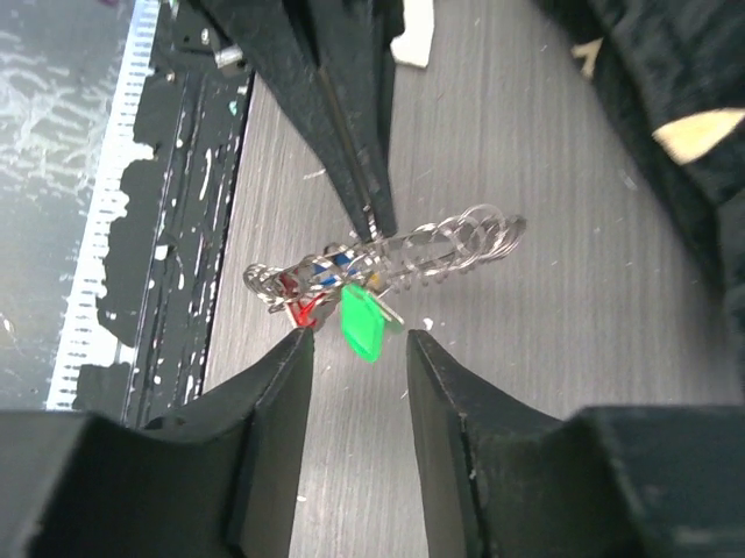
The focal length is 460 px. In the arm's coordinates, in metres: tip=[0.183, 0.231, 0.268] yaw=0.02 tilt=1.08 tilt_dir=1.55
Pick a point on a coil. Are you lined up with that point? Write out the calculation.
Coil: at (472, 238)
Spot straight below the gripper: (354, 348)
Offset right in the picture ≈ 0.047 m
Offset up in the picture ≈ 0.043 m
Picture right, in the arm's axes = (cos(yaw), sin(yaw)) = (cos(0.02), sin(0.02)) = (1.000, 0.020)
Picture up, in the arm's axes = (-sin(yaw), cos(yaw)) = (-0.020, 1.000)
Move = offset right * picture right + offset up * picture up = 0.047 * (1.000, 0.020) + 0.043 * (-0.020, 1.000) = (0.046, 0.044) m
Goal = tip + move = (0.183, 0.231) + (0.046, 0.044) = (0.229, 0.275) m
Distance to move = sqrt(0.046^2 + 0.044^2) = 0.064 m
Lined up (within 0.02 m)? 0.064 >= 0.02, so no
